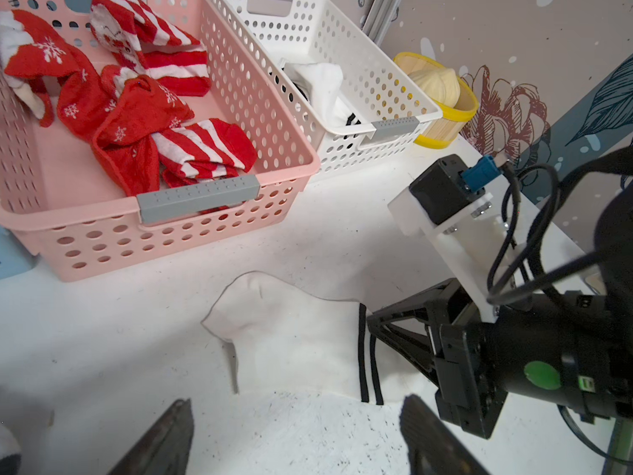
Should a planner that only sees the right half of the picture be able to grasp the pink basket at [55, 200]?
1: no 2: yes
1
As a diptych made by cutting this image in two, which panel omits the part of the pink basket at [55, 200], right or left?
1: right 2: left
1
